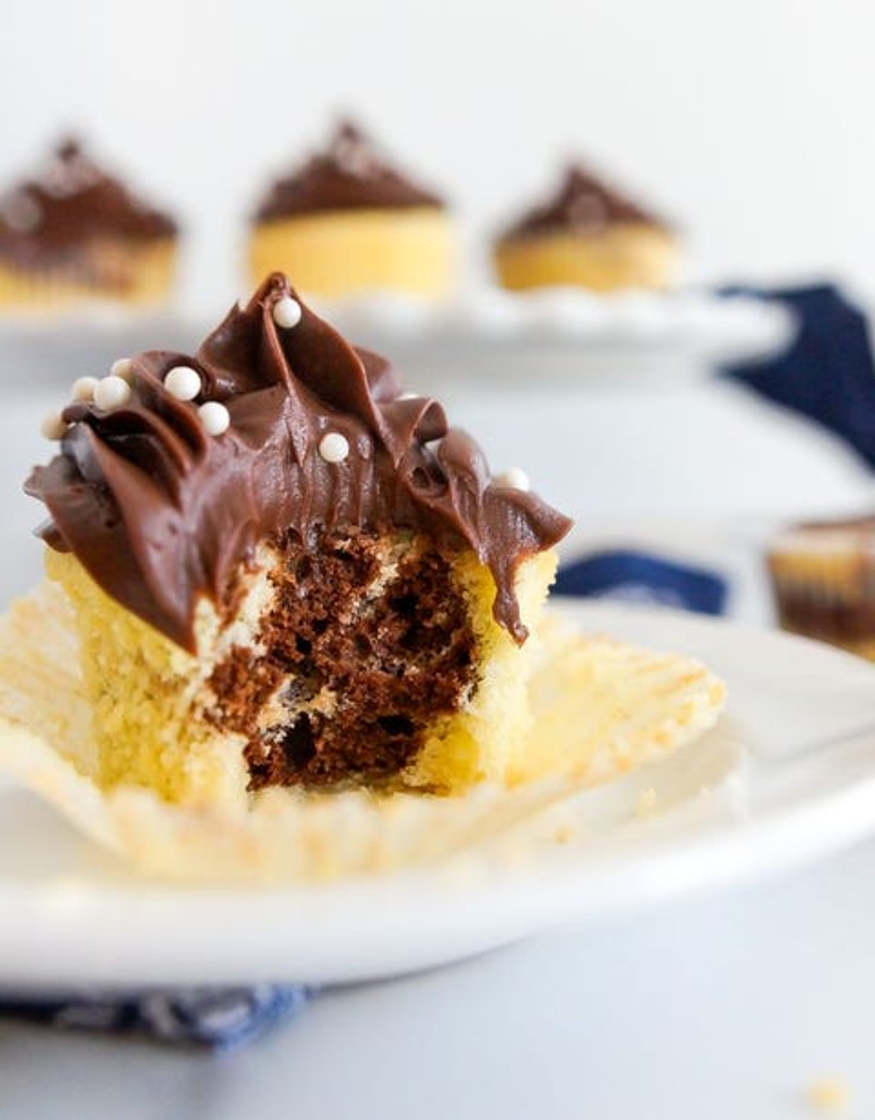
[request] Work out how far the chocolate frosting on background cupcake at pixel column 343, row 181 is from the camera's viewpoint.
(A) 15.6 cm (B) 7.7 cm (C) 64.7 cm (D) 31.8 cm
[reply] C
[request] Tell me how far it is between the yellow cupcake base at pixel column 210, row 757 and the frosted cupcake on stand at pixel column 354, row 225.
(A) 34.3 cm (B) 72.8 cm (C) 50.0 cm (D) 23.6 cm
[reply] A
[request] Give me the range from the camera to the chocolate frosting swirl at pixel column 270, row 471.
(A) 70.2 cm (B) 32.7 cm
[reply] B
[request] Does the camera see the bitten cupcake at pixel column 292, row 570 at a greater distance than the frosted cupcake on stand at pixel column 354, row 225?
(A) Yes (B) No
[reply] B
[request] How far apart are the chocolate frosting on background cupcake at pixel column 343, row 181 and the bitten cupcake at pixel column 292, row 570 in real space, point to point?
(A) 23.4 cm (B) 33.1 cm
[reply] B
